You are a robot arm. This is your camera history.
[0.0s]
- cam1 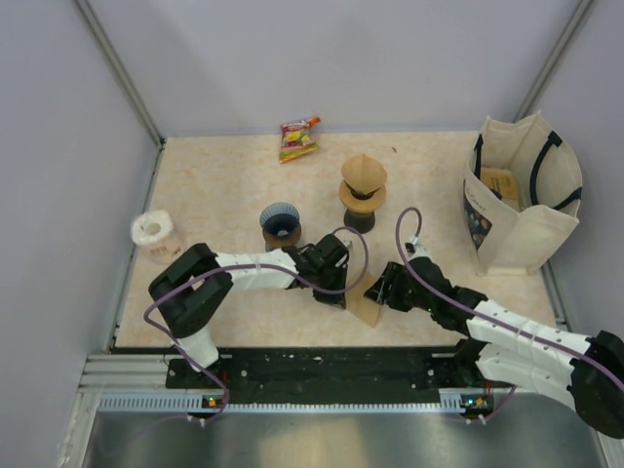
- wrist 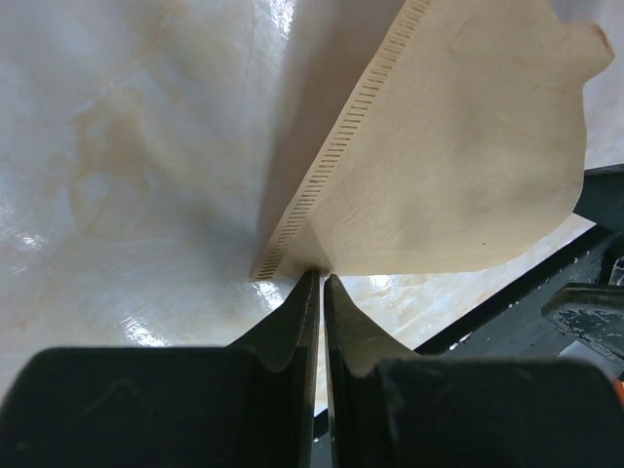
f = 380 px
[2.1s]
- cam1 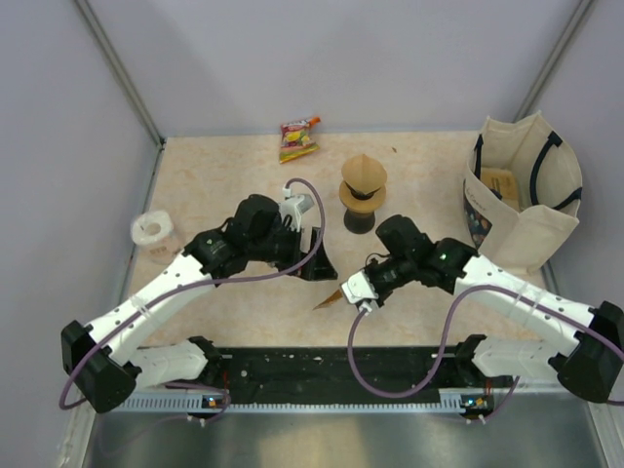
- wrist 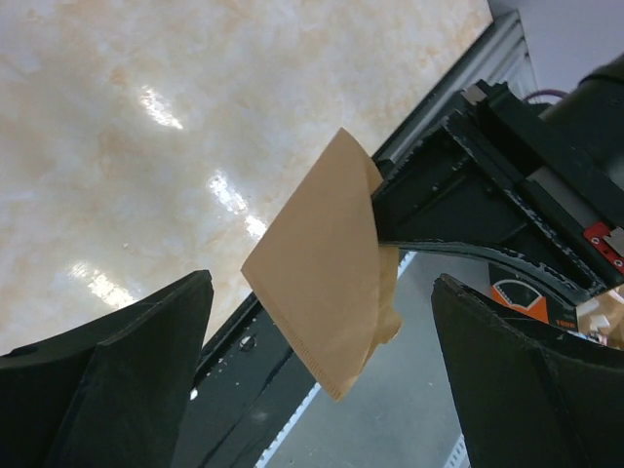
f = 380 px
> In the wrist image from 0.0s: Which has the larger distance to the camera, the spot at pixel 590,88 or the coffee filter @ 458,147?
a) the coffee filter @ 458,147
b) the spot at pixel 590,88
b)
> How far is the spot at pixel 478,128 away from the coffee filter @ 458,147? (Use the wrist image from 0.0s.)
0.8 centimetres
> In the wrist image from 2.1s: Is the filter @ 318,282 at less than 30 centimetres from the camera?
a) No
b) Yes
b)
